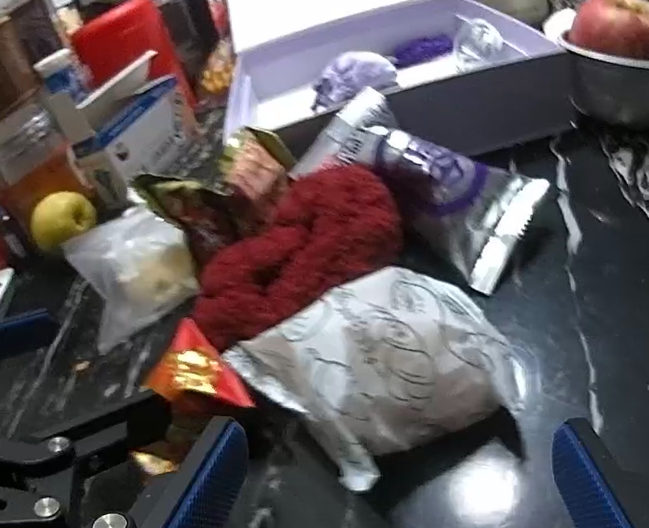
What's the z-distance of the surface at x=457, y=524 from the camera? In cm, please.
15 cm.
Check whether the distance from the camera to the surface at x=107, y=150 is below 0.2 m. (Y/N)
N.
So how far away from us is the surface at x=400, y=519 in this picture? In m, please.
0.16 m.
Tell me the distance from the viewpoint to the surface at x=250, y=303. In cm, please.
20 cm.
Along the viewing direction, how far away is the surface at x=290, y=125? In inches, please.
11 in.
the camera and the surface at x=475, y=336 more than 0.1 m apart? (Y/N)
Y.
